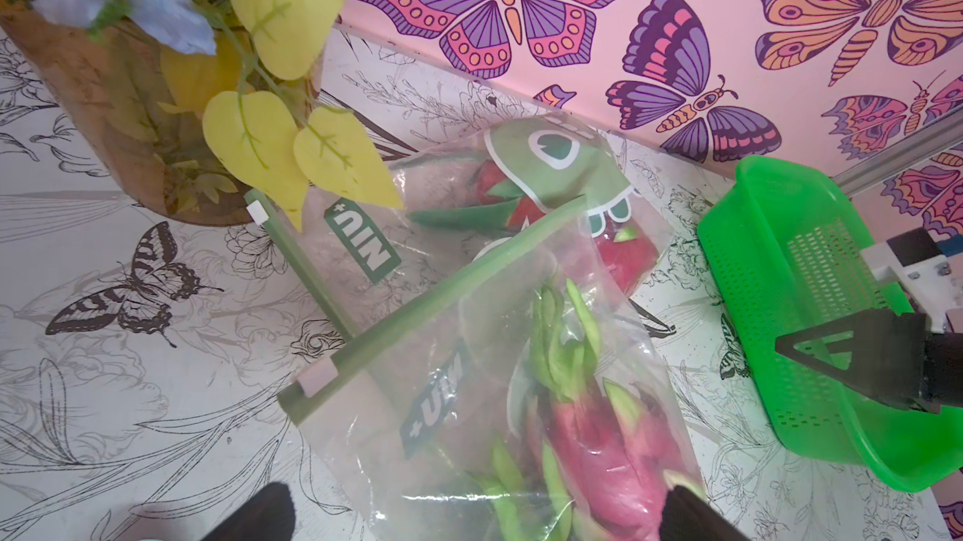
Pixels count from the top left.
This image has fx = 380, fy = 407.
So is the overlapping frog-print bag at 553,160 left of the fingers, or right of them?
Right, judging by the image.
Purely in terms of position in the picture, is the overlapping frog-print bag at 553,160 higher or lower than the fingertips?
In the picture, the overlapping frog-print bag at 553,160 appears higher than the fingertips.
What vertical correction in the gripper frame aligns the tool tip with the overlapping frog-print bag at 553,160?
The gripper should go 3.9 cm up.
